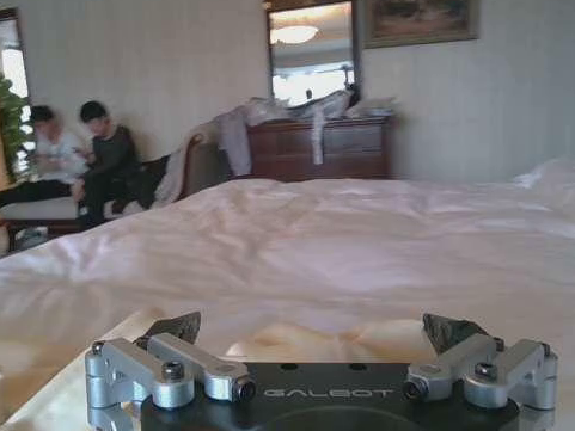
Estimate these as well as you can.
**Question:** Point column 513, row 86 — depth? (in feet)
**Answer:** The depth is 10.9 feet.

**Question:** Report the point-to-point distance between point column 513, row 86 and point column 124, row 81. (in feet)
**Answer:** Straight line: 10.4 feet.

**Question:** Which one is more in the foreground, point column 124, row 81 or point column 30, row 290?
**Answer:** Point column 30, row 290 is in front.

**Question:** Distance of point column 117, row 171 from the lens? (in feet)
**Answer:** 12.0 feet or so.

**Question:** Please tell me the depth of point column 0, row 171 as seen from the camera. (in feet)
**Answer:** 16.8 feet, roughly.

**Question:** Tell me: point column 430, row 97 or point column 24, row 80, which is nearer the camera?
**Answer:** Point column 430, row 97, it seems.

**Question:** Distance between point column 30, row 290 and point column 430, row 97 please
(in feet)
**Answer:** 10.9 feet

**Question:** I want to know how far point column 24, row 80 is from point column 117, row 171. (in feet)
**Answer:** Looks like 5.4 feet.

